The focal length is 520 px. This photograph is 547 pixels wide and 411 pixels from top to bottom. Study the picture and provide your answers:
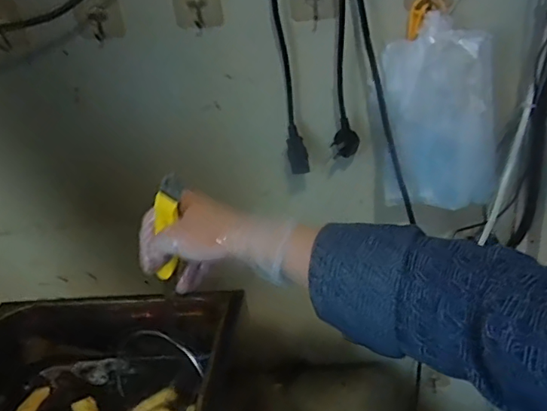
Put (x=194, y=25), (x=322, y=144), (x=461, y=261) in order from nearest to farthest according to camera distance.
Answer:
(x=461, y=261), (x=194, y=25), (x=322, y=144)

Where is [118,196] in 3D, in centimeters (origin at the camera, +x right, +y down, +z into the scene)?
(-22.8, -1.3, 78.3)

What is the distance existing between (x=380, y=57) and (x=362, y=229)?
287 mm

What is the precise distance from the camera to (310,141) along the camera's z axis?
0.707m

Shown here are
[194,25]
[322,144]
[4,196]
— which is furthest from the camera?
[4,196]

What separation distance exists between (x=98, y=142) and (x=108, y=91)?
7.8cm

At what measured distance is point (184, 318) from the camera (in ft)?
2.250

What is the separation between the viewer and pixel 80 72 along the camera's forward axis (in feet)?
2.241

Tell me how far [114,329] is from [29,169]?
265 millimetres

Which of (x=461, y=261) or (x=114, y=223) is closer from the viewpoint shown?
(x=461, y=261)

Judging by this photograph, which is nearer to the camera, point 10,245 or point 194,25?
point 194,25

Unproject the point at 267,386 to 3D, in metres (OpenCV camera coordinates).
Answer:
(-0.009, 0.288, 0.814)

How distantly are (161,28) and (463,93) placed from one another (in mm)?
366

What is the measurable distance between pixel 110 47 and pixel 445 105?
41.2 centimetres

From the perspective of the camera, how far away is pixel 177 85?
0.678 meters

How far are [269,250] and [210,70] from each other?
0.324 meters

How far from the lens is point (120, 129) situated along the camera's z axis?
0.721 metres

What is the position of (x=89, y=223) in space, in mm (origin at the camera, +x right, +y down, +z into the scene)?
(-283, 29, 817)

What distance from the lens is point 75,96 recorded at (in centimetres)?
69.9

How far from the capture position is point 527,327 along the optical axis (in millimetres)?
309

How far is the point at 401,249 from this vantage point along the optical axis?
38.2cm

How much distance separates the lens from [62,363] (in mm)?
741

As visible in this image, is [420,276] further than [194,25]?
No
